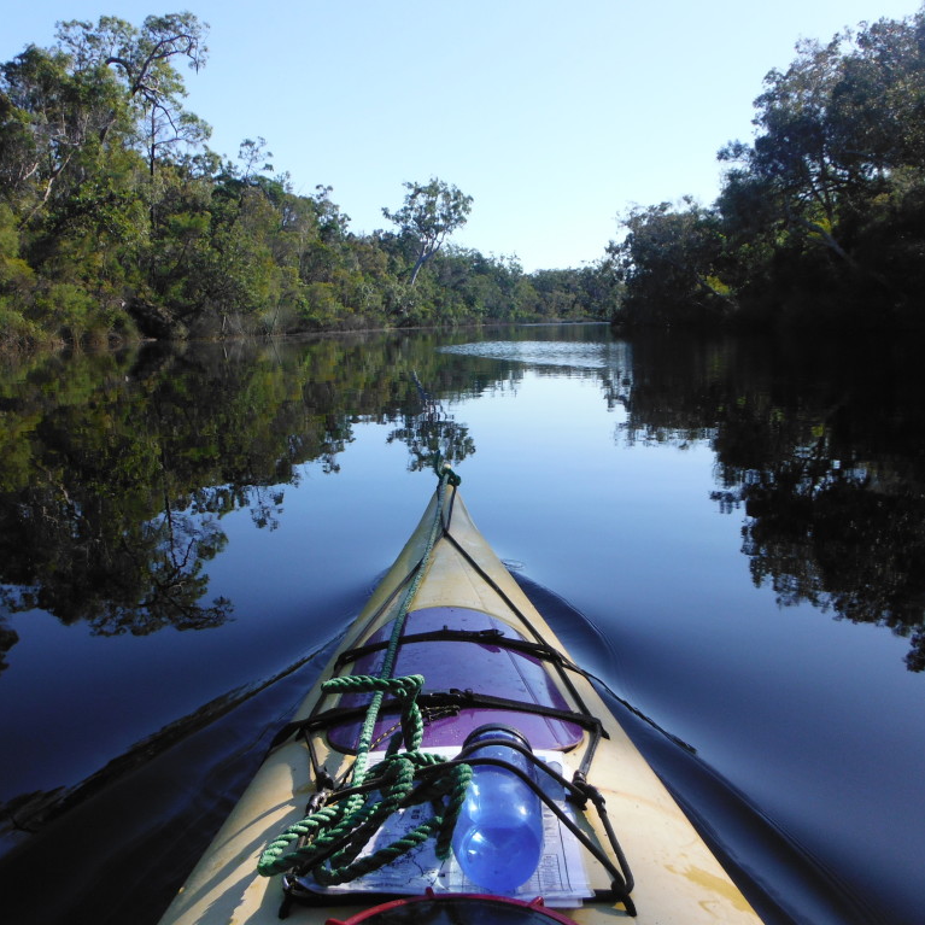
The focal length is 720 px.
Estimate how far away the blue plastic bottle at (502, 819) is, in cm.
125.0
